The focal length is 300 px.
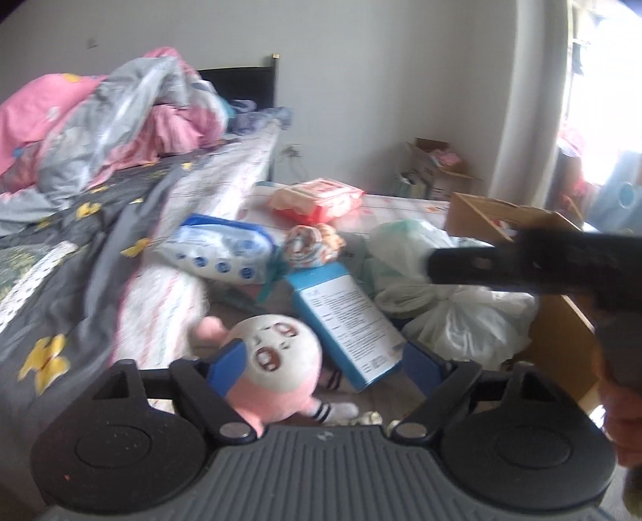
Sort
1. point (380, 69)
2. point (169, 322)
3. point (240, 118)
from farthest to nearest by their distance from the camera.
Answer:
1. point (380, 69)
2. point (240, 118)
3. point (169, 322)

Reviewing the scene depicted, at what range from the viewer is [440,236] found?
32.6cm

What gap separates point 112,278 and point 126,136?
65.3 cm

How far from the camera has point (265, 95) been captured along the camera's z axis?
165.1 centimetres

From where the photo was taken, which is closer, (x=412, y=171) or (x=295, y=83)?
(x=295, y=83)

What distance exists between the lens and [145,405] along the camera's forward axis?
2.44 inches

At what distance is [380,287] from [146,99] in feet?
2.784

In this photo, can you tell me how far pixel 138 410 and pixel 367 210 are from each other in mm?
652

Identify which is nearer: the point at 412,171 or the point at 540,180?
the point at 540,180

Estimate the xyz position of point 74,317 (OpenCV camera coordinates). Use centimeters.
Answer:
(-25.9, 4.4, 22.7)

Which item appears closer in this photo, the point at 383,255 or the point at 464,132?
the point at 383,255

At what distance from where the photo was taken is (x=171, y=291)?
0.272m

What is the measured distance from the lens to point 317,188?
0.597 meters

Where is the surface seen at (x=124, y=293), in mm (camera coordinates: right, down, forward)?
(-203, 19, 254)

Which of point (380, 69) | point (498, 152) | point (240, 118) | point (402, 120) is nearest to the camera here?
point (240, 118)

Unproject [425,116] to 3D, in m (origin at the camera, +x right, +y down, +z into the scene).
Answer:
(0.719, -1.145, 1.866)

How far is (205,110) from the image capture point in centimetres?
91.6

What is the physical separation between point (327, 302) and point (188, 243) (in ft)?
0.532

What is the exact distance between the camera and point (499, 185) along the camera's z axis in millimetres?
1589

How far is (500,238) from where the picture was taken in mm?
346

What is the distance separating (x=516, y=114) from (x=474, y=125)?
1.201 feet

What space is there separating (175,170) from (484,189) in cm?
172.7

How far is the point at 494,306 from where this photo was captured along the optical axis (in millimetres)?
261
